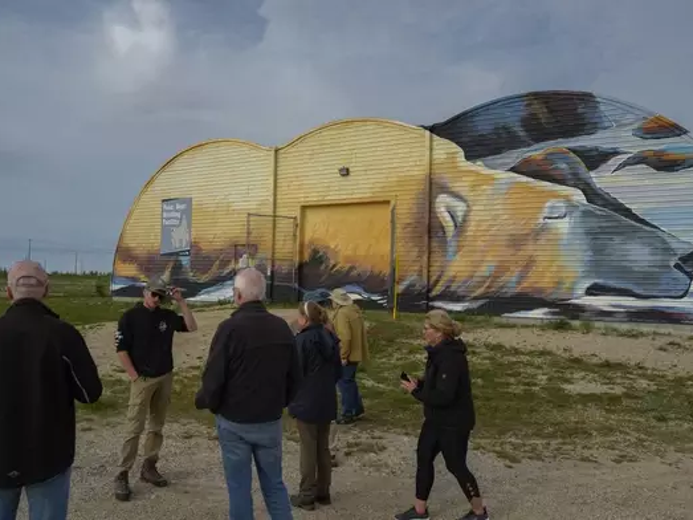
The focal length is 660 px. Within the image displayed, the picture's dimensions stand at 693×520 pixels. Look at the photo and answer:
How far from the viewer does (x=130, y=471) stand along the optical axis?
20.9ft

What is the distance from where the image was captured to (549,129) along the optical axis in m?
19.0

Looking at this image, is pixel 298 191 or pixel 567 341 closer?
pixel 567 341

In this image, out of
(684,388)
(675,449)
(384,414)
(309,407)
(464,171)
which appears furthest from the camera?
(464,171)

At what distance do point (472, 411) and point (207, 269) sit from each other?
22.1m

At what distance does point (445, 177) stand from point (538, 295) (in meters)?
4.64

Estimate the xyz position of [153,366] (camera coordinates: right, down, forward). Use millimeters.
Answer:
(-1673, 923, 5744)

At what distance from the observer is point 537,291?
742 inches

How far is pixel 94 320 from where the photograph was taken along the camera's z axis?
20780 mm

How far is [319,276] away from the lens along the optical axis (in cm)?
2330

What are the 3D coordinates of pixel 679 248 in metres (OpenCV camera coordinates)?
(8.64, -0.29, 16.98)

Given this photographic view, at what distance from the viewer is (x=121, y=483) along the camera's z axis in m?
5.66

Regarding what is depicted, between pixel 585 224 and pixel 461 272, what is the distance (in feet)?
12.7

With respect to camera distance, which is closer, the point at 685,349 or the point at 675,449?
the point at 675,449

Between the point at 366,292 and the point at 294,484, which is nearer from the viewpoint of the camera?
the point at 294,484

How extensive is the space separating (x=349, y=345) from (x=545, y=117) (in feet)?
44.8

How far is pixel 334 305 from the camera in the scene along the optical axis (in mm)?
7676

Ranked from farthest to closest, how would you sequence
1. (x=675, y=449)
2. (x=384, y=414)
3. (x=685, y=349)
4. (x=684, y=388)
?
(x=685, y=349), (x=684, y=388), (x=384, y=414), (x=675, y=449)

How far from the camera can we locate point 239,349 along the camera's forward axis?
4.10 m

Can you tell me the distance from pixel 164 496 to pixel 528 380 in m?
7.99

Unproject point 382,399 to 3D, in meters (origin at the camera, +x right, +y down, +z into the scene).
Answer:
(0.56, 2.17, 10.23)

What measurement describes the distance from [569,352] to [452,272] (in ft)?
20.2

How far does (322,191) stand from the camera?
76.2ft
